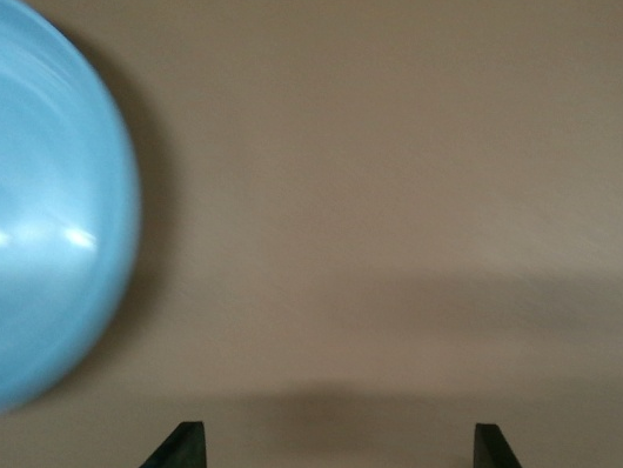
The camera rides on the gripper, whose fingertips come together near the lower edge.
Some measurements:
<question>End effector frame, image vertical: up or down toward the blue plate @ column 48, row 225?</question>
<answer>up</answer>
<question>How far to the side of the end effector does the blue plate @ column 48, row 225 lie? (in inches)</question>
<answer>left 5.6</answer>
